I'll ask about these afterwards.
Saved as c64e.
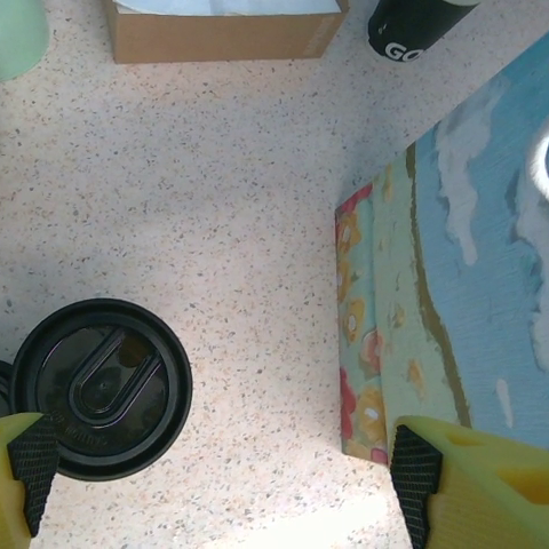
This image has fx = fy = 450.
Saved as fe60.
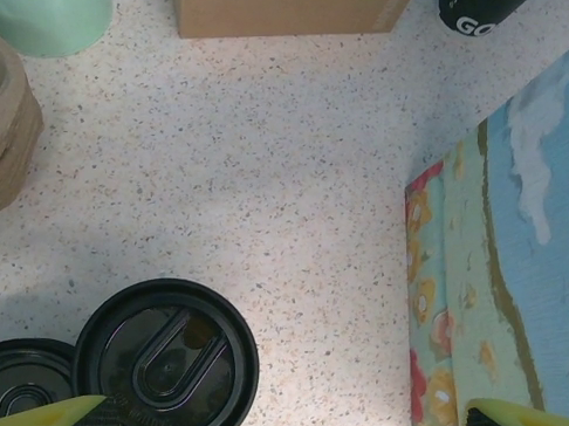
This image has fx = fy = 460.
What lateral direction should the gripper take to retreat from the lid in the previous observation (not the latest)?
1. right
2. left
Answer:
1.
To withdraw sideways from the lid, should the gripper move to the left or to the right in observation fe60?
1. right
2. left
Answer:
1.
